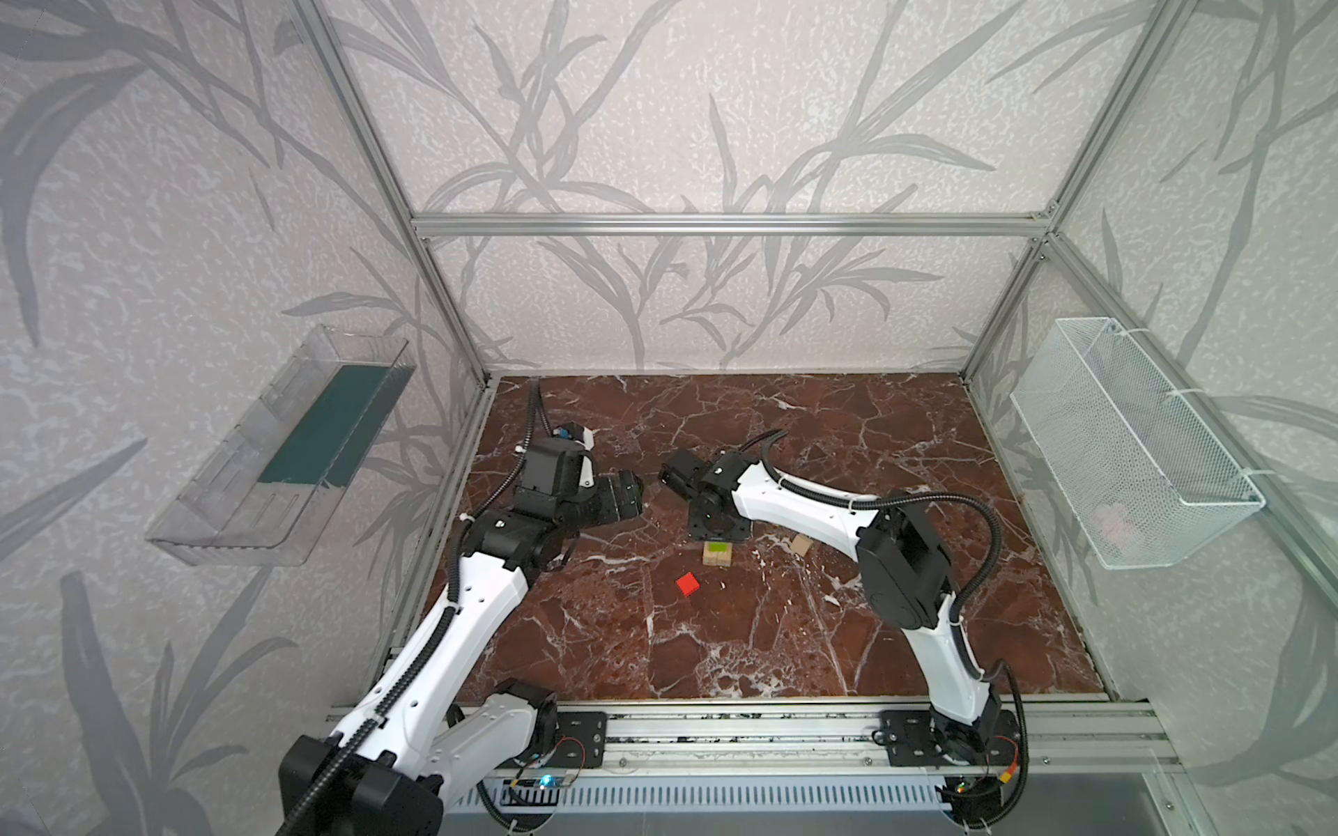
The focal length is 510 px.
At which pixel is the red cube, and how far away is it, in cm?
(688, 582), 89.8 cm
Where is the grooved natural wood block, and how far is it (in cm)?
(713, 553), 91.3 cm
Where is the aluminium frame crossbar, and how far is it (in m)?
(421, 225), 0.956 m
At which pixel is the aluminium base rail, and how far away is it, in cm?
(755, 736), 76.6 cm
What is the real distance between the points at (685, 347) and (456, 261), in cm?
51.6
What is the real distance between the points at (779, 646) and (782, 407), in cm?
52.5
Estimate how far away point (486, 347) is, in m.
1.22
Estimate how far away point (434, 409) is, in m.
1.09
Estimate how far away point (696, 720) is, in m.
0.78
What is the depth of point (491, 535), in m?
0.53
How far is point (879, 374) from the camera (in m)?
1.25
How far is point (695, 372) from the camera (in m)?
1.26
